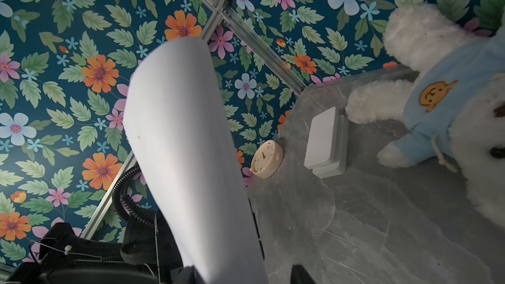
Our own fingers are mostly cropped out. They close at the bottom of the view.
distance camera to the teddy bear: 8.9 inches.
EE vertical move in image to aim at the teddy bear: Up.
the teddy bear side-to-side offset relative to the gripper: Right: 9.7 inches.
